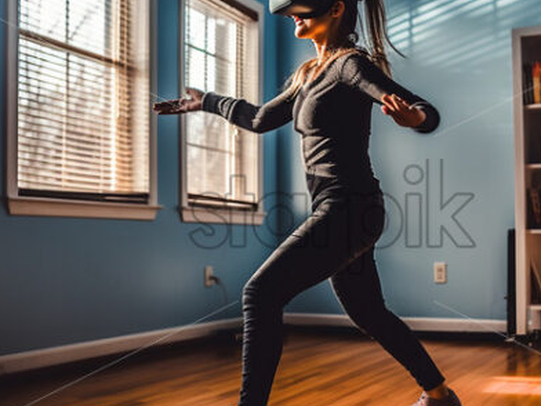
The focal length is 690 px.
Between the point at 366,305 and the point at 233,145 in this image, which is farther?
the point at 233,145

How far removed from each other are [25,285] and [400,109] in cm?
203

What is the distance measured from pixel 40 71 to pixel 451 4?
258 centimetres

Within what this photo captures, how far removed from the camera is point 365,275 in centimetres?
189

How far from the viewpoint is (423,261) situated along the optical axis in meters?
4.37

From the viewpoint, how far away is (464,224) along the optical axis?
4.24 meters

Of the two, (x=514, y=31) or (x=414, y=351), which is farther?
(x=514, y=31)

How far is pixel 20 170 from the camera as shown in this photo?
3.04 m

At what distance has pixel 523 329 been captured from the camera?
12.3 ft

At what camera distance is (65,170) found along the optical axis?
3.26m

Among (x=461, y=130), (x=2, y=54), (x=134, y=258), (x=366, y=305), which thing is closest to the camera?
(x=366, y=305)

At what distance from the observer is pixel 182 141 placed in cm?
391

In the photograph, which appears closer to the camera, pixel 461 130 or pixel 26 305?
pixel 26 305

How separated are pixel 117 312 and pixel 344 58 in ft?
7.07

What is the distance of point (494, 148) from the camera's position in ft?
13.6

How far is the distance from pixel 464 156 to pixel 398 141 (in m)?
0.46

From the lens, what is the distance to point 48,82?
3.19m

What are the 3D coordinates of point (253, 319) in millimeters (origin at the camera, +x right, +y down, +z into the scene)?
(-39, 274, 1633)

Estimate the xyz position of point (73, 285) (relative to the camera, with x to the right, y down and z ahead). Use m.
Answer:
(-0.87, 0.37, 3.19)

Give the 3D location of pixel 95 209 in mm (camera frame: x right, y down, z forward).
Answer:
(-802, 30, 3305)

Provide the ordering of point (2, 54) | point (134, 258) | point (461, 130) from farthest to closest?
point (461, 130) > point (134, 258) > point (2, 54)

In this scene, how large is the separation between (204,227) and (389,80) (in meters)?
2.57

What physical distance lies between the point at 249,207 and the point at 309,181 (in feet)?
9.01
